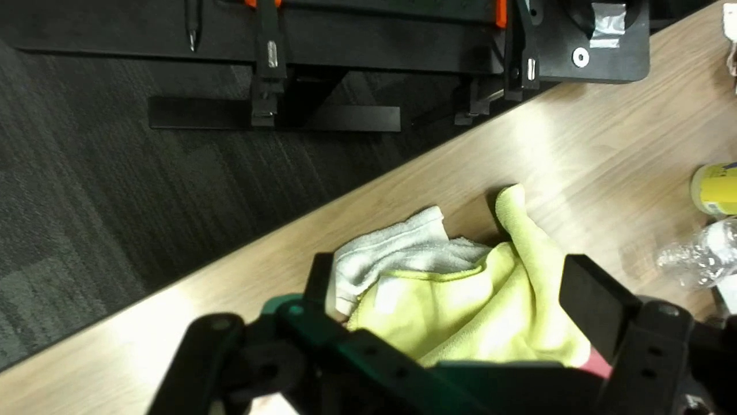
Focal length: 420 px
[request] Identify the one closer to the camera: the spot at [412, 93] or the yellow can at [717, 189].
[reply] the yellow can at [717, 189]
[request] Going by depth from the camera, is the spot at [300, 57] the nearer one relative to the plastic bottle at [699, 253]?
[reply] yes
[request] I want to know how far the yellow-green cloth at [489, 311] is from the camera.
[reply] roughly 37.7 cm
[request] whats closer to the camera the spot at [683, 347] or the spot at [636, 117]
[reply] the spot at [683, 347]
